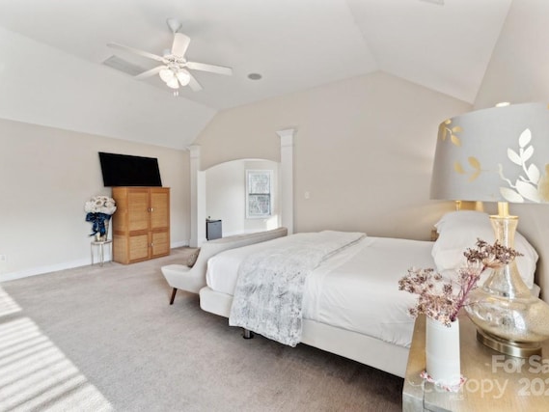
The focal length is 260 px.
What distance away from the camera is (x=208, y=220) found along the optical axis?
6.93 m

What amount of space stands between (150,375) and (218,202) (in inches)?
245

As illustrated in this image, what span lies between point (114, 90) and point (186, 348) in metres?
4.25

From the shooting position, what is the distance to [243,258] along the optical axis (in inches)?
89.1

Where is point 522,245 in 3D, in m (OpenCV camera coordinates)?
(1.28, 0.20, 1.30)

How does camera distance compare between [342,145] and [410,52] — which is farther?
[342,145]

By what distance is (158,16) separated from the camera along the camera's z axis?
2.74 meters

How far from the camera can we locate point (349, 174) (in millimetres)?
4160

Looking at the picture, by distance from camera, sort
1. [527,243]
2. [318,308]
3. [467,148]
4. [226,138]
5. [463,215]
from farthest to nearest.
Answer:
1. [226,138]
2. [463,215]
3. [318,308]
4. [527,243]
5. [467,148]

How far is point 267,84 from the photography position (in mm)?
4349

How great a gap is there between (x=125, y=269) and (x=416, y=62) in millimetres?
5248

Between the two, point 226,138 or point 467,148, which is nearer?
point 467,148

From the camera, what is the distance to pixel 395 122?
379 cm

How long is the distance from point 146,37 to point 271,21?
1.52 m

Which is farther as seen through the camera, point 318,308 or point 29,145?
point 29,145

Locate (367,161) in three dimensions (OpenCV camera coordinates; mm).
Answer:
(1455, -694, 4012)

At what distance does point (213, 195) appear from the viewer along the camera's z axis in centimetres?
778

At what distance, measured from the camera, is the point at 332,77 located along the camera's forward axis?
4.11 metres

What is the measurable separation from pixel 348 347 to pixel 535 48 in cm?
200

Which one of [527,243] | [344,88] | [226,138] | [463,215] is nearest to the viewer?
[527,243]

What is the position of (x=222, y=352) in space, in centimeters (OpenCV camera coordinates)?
(-41, 117, 209)

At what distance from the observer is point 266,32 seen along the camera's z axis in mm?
2961

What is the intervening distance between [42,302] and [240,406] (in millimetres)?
2985
